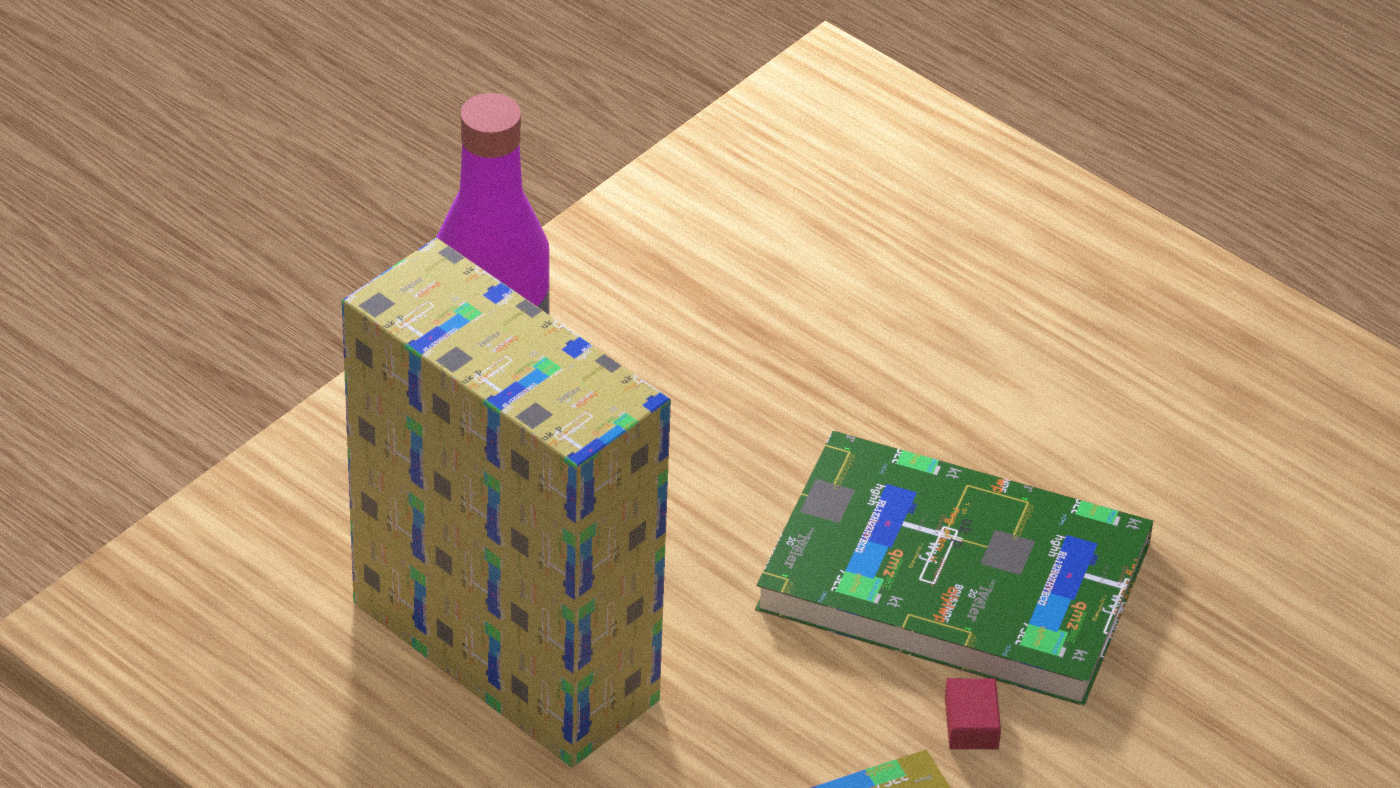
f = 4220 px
straight-line distance the box @ x=506, y=499 to the book @ x=955, y=567: 0.3 meters
the box @ x=506, y=499 z distance from camera: 2.0 meters
point-to-point distance the block @ x=972, y=713–point x=320, y=375: 1.4 meters
point x=686, y=507–point x=495, y=665 distance: 0.2 meters
closer: point x=996, y=482 or point x=320, y=375: Point x=996, y=482
